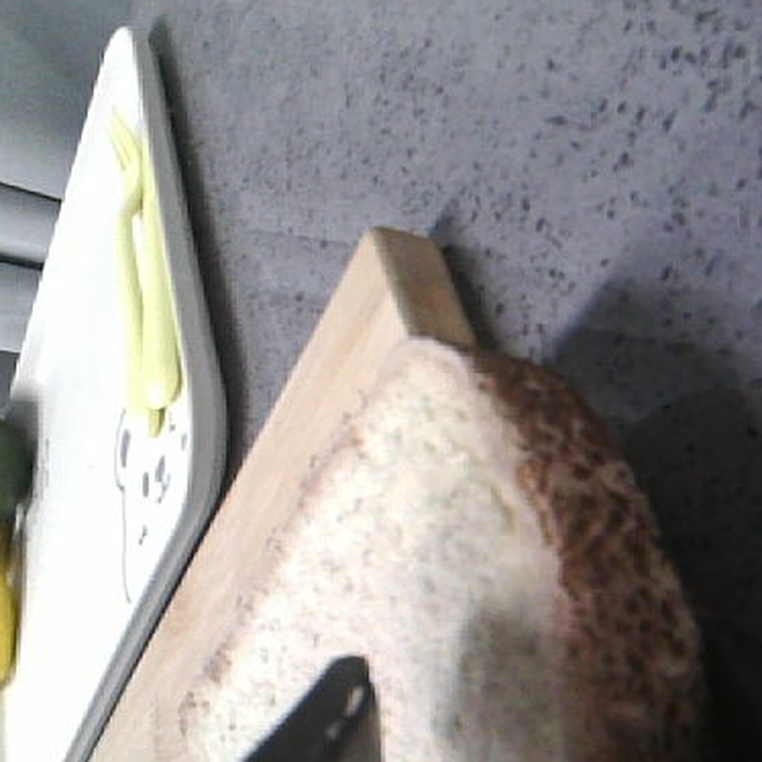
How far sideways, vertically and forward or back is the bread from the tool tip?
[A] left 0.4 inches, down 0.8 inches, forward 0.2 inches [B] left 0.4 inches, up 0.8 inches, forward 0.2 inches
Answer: [B]
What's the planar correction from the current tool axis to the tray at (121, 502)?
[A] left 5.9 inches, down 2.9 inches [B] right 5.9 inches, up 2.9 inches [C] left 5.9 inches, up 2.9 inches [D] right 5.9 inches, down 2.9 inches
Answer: [A]
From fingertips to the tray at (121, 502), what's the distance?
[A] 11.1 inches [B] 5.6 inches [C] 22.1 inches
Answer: [A]
